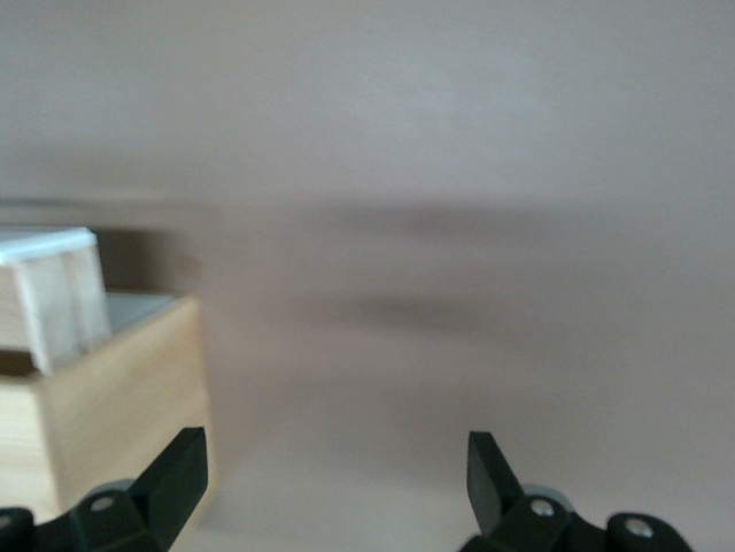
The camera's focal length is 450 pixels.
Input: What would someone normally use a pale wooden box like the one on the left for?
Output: It is normally used for holding or storing things.
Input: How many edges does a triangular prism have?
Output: Nine edges
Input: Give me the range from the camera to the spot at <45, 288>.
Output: 13.1 in
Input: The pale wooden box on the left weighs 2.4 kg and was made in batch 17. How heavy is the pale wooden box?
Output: The pale wooden box weighs 2.4 kg.
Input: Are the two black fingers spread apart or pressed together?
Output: They are spread apart, with a wide gap between them.
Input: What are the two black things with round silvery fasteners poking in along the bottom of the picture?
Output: They are the fingers of a gripper.
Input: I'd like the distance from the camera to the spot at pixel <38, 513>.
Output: 12.6 in
